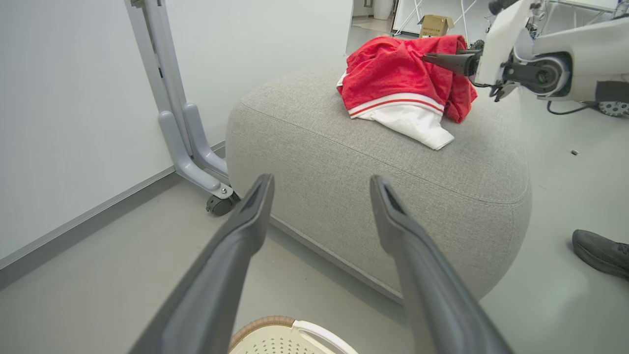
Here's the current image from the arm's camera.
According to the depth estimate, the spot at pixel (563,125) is 55 inches from the camera.
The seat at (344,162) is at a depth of 15 inches.
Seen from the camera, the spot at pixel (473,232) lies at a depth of 12 inches.
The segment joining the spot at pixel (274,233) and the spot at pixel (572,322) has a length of 28 inches.
